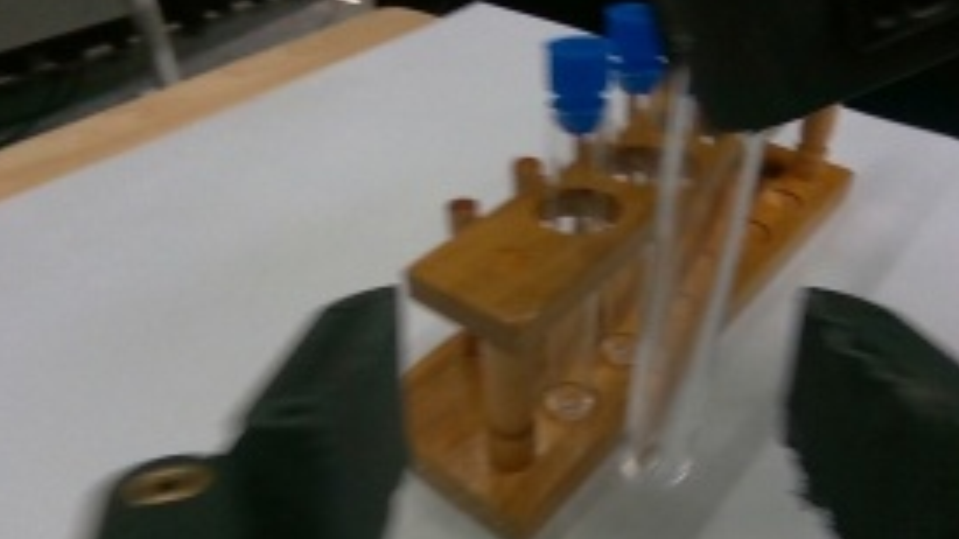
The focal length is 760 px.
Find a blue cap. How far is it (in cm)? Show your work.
Pixel: (582, 50)
Edges: (577, 36), (577, 131)
Size in the image = 131 - 36 = 95 px
Real size ≈ 2.2 cm
Distance from the camera = focal length · real size / size in the image = 760 · 2.2 / 95 = 17.6 cm
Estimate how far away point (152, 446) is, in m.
0.25
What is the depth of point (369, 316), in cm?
9.2
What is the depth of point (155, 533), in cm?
6.2
